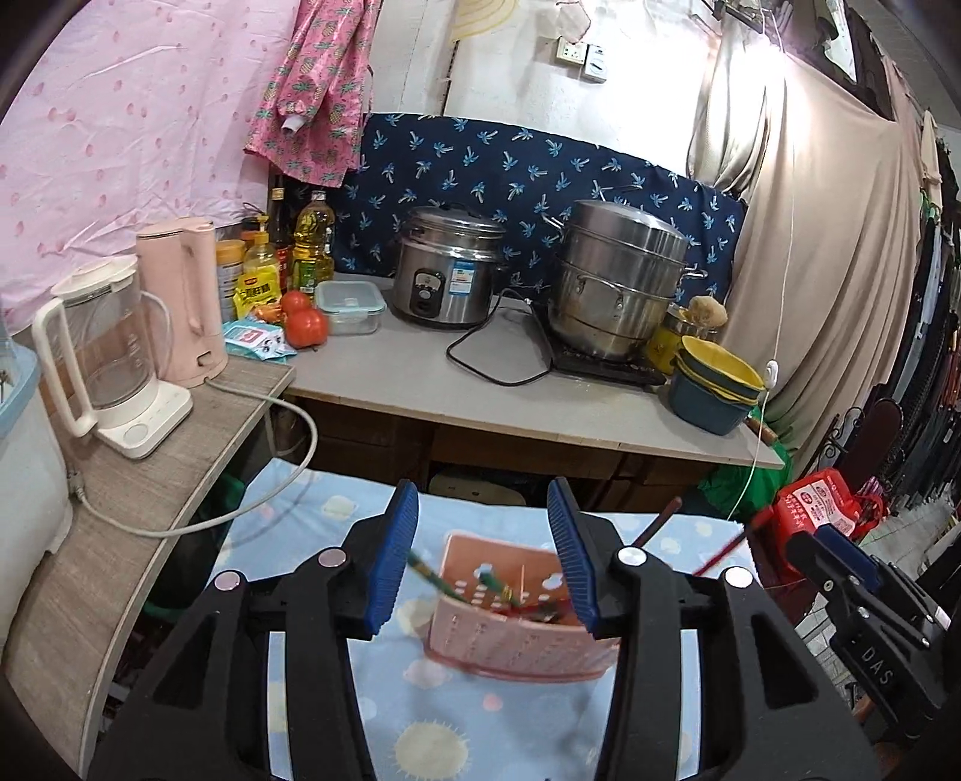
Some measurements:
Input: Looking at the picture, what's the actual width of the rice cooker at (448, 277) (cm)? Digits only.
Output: 22.5
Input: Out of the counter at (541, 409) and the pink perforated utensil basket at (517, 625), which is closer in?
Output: pink perforated utensil basket
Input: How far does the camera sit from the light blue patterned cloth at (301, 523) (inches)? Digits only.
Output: 15.0
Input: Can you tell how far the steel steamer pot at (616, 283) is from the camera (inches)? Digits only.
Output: 26.6
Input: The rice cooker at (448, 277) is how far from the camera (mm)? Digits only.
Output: 758
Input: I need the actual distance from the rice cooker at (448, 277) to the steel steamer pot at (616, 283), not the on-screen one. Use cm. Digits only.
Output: 34.8
